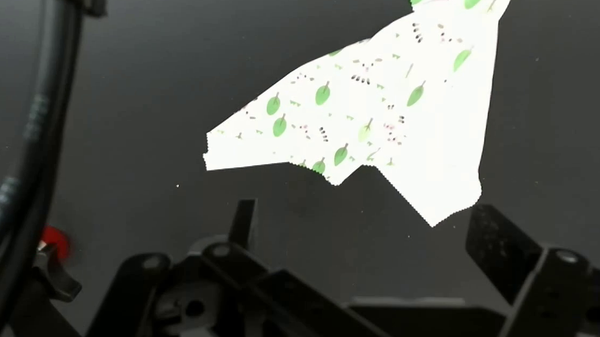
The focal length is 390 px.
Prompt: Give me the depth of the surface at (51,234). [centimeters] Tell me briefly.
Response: In this image, the depth of the surface at (51,234) is roughly 42.3 cm.

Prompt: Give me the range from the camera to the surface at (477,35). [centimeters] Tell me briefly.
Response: The surface at (477,35) appears at a camera distance of 31.3 cm.

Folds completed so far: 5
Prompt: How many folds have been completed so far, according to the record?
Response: 5 folds

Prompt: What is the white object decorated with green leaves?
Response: It appears to be a piece of patterned cloth.

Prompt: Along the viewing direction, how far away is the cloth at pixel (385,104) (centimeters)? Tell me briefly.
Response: In camera coordinates, the cloth at pixel (385,104) has a depth of 34.9 cm.

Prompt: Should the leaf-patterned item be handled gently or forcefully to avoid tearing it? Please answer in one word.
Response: Gently

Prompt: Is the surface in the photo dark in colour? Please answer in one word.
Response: Yes

